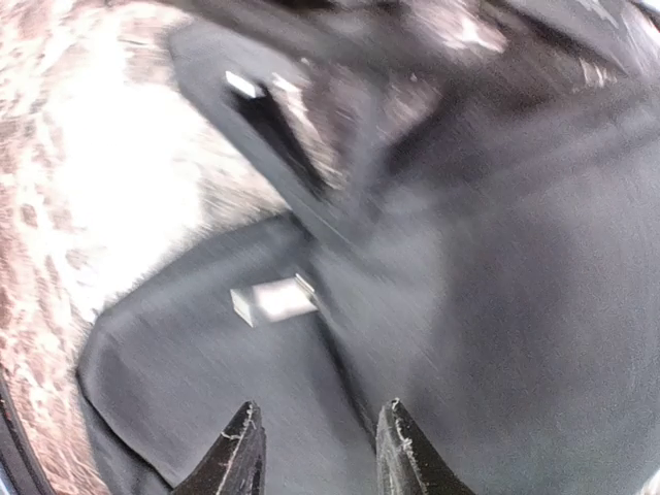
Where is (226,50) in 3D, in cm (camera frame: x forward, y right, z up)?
(7.3, -2.2, 4.7)

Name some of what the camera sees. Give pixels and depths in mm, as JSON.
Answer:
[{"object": "marbled table", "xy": [41, 206], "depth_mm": 169}]

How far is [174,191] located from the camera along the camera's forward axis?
181mm

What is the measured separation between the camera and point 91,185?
0.570 feet

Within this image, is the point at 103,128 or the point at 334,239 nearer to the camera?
the point at 334,239

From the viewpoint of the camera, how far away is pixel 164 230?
0.593ft

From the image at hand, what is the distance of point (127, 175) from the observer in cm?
17.7

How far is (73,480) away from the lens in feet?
0.562

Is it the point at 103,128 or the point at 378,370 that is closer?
the point at 378,370

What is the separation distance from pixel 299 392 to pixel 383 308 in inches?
2.02

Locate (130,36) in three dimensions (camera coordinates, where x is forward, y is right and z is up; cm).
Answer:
(17.4, -12.1, 13.4)

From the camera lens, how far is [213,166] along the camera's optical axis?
0.602 ft

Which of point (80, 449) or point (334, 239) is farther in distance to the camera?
point (80, 449)

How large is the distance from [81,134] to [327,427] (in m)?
0.210

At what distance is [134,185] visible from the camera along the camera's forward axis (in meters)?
0.178

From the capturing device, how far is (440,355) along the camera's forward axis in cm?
13.3

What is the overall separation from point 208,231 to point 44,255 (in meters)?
0.109

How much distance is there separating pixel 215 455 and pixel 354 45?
0.099m
